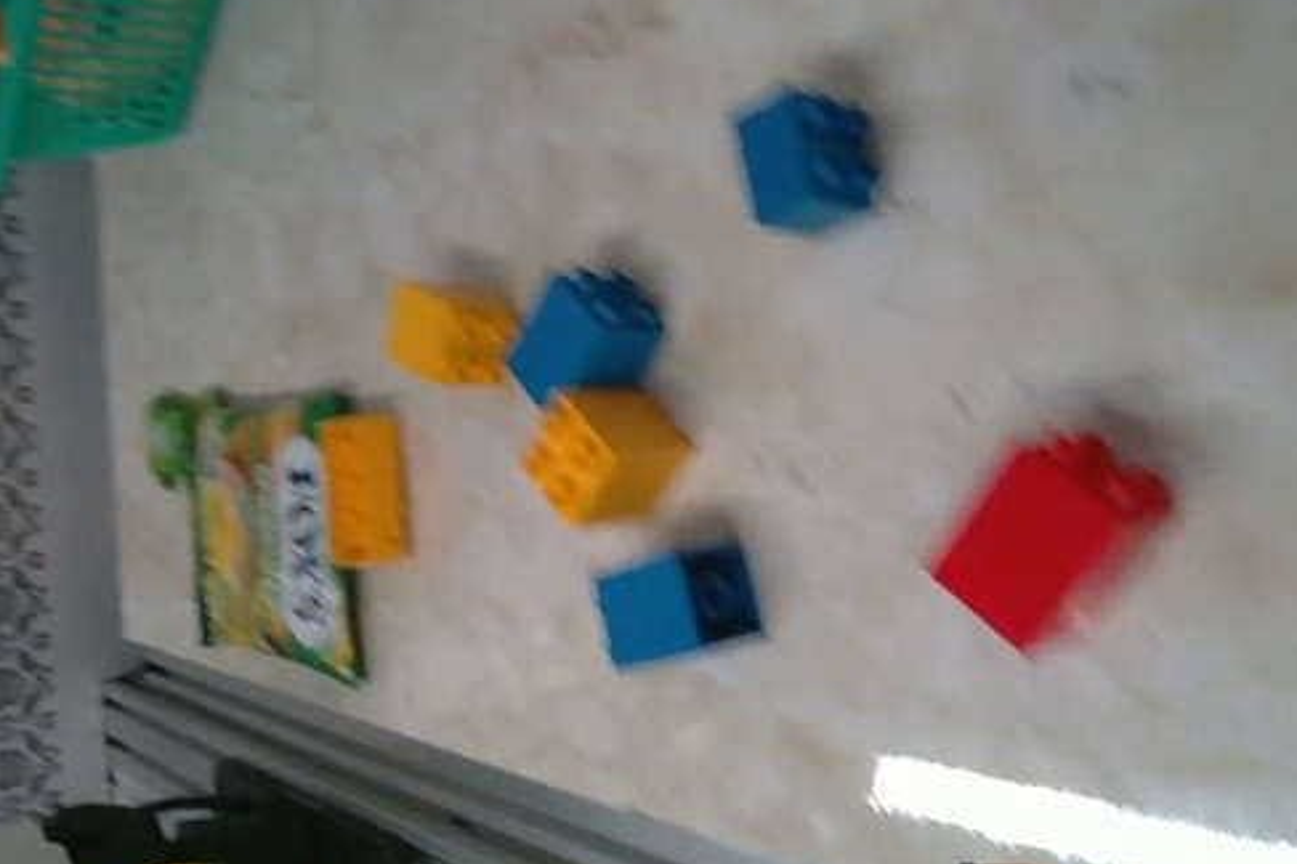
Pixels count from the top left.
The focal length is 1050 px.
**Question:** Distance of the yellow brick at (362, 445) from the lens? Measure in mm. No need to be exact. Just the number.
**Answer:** 452

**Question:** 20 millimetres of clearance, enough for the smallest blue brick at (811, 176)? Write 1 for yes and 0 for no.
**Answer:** 0

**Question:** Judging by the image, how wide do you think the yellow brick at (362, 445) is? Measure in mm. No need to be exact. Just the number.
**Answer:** 33

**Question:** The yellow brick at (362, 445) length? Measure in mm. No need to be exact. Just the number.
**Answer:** 65

